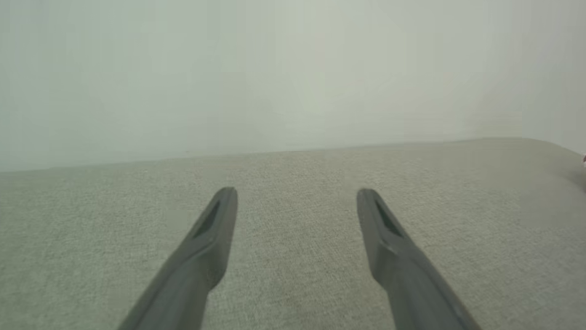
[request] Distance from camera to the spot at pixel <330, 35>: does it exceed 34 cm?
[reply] Yes
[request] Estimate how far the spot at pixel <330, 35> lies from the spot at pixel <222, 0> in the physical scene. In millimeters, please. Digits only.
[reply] 174
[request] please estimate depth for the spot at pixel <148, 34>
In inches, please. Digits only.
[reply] 15.9
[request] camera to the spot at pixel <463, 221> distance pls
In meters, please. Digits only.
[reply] 0.241
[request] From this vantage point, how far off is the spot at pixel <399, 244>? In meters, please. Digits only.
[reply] 0.082
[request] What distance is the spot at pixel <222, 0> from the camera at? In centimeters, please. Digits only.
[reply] 42.2
